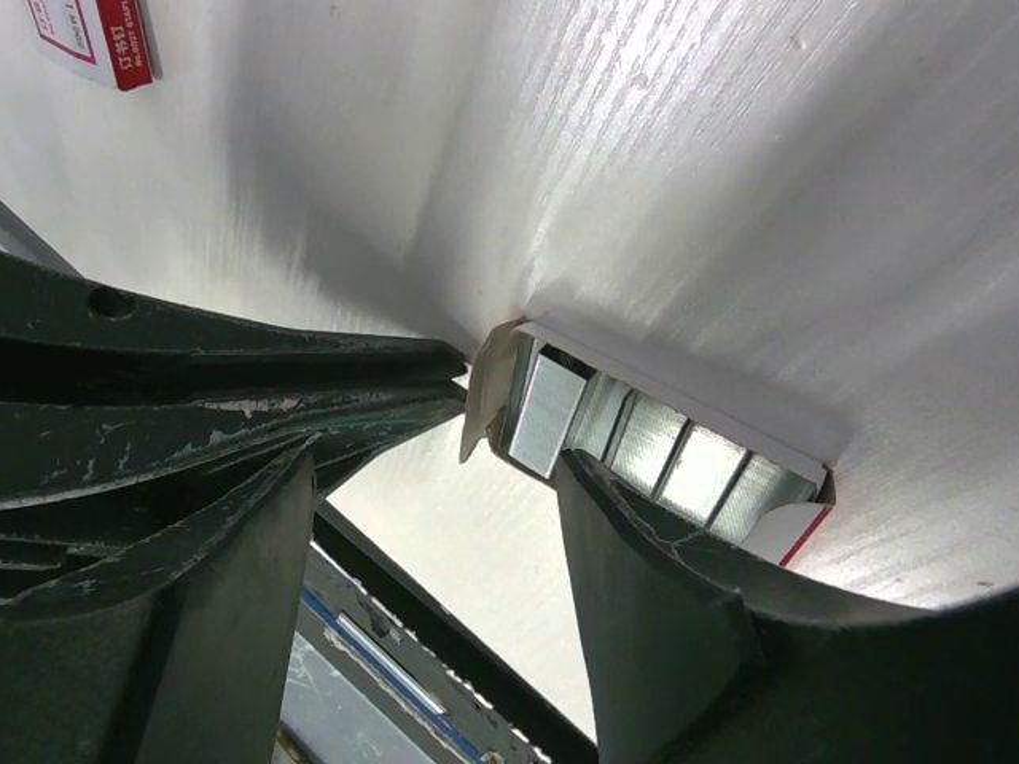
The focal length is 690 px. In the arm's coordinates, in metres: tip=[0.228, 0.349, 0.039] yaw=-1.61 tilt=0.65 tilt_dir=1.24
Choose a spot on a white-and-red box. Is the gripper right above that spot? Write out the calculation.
White-and-red box: at (89, 31)
Spot straight below the gripper: (511, 383)
Gap right in the picture ≈ -0.121 m
Gap up in the picture ≈ 0.066 m
Picture right, in the arm's axes = (cos(yaw), sin(yaw)) = (cos(-1.61), sin(-1.61)) = (-0.039, -0.999)
Picture up, in the arm's axes = (-sin(yaw), cos(yaw)) = (0.999, -0.039)
Move = gap right × picture right + gap up × picture up = -0.121 × (-0.039, -0.999) + 0.066 × (0.999, -0.039) = (0.071, 0.118) m
Goal = tip + move = (0.228, 0.349) + (0.071, 0.118) = (0.299, 0.467) m
Length of the move = √(0.071² + 0.118²) = 0.138 m
Lined up (within 0.02 m)? 0.138 ≥ 0.02, so no
